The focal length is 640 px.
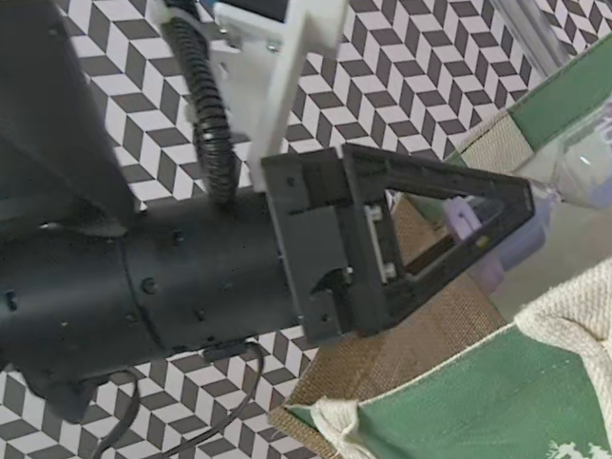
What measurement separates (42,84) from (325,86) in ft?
1.692

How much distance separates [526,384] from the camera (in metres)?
0.205

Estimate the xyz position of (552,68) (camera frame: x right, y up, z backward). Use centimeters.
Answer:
(30.5, 18.3, -76.9)

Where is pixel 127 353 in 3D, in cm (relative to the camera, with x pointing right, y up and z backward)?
(-6.6, -4.7, -26.4)

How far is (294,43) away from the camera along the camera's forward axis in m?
0.263

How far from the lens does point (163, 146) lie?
2.331 ft

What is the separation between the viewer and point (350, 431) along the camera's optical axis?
0.246 metres

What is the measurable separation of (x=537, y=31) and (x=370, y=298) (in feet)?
2.060

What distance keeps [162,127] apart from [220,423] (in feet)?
0.970

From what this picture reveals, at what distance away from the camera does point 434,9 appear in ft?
2.500

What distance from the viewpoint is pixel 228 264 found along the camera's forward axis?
0.817 feet

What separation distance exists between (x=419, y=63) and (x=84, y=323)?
0.589 metres

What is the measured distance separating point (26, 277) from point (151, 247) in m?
0.045

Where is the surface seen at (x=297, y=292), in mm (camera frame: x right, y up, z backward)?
(-1, -23, -238)

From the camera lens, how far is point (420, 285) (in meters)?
0.254

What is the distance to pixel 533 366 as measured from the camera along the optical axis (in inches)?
7.86

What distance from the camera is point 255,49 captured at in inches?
10.53
